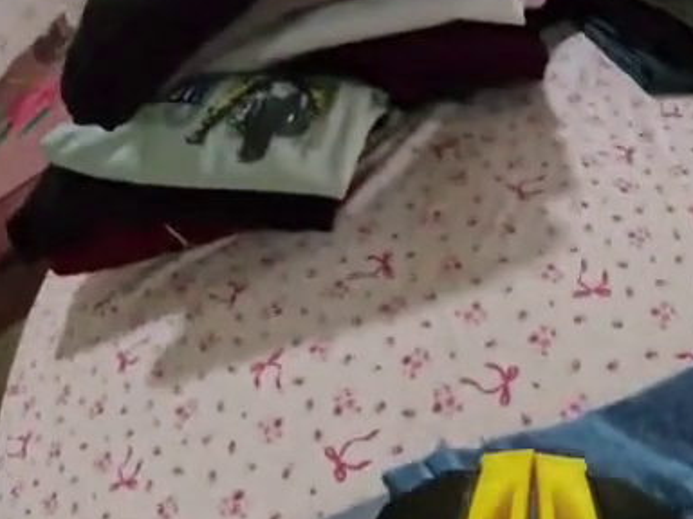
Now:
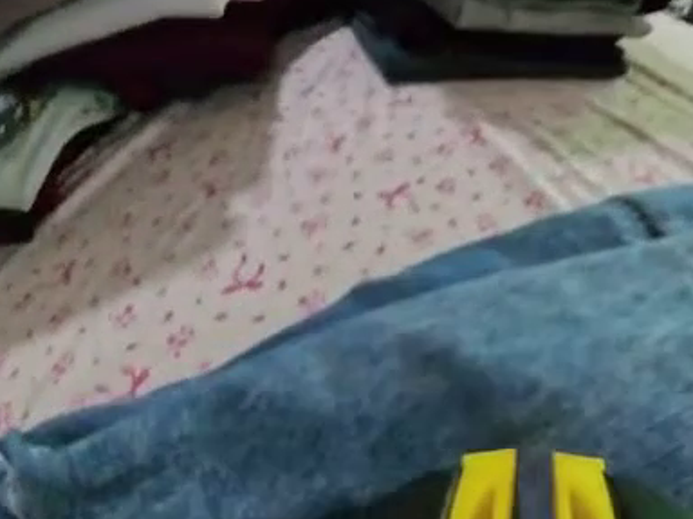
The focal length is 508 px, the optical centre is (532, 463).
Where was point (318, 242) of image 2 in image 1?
[649, 253]
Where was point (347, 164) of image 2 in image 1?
[647, 176]
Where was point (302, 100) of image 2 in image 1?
[574, 107]
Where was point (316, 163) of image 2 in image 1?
[617, 173]
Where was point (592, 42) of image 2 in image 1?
out of view
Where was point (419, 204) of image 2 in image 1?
out of view
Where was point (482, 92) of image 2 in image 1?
out of view
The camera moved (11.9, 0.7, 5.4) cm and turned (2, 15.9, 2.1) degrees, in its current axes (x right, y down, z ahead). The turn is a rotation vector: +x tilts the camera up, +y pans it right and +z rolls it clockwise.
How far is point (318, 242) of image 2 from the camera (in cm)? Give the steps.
In image 1: (649, 253)
Lens distortion: too large to triangulate
Estimated depth ≈ 29.0 cm
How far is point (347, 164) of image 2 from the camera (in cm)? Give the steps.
In image 1: (647, 176)
Lens distortion: too large to triangulate
Estimated depth ≈ 32.7 cm
